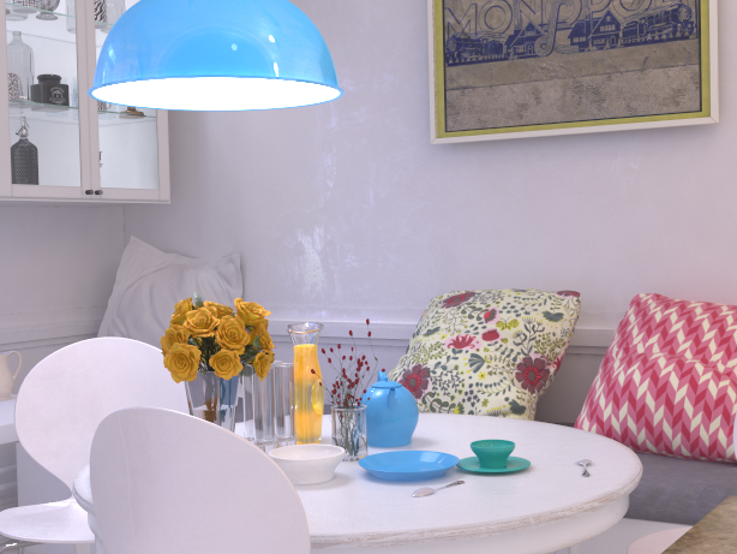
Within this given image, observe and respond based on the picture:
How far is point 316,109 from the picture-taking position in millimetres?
3959

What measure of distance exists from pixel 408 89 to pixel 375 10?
0.32 metres

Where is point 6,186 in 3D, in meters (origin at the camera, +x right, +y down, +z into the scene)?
(-1.20, -0.30, 3.56)

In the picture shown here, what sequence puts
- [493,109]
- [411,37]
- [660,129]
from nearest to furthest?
[660,129] < [493,109] < [411,37]

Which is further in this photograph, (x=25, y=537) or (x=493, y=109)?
(x=493, y=109)

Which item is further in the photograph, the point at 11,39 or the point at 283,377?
the point at 11,39

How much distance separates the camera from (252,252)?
415cm

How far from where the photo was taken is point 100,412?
9.05 ft

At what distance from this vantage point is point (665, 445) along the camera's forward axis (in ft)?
9.11

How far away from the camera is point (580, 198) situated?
3.40 metres

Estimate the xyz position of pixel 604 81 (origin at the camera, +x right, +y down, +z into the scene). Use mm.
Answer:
(731, -606, 3273)

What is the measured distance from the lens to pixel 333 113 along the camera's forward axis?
12.9ft

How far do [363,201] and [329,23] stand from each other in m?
0.67

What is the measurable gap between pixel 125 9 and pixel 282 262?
1112mm

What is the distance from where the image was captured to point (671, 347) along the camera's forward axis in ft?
9.51

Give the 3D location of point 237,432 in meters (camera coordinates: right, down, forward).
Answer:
(-0.31, 0.37, 2.55)

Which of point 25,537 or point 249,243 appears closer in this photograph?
point 25,537

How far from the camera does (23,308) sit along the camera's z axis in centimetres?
410

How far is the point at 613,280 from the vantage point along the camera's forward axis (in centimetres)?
335

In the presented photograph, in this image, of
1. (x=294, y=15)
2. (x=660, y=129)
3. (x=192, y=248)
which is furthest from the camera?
(x=192, y=248)

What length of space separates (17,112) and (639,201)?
2.07 metres

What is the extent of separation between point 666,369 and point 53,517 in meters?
1.60

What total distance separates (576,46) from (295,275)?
4.53ft
